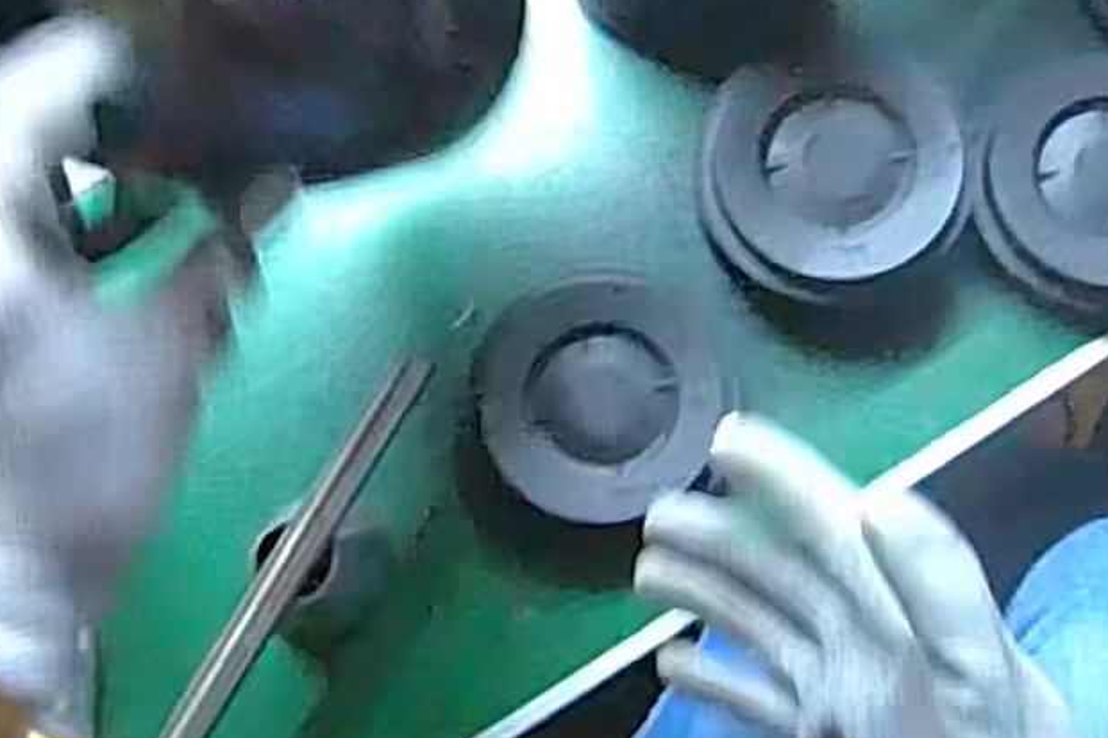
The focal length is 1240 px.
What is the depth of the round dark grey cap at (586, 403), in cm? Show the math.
Opposite edges: (474, 403), (731, 403)
Physical span: about 11.8 cm
Span in pixels = 731 - 474 = 257 px
Distance from the camera = focal length * physical span / span in pixels = 1240 * 11.8 / 257 = 56.9 cm
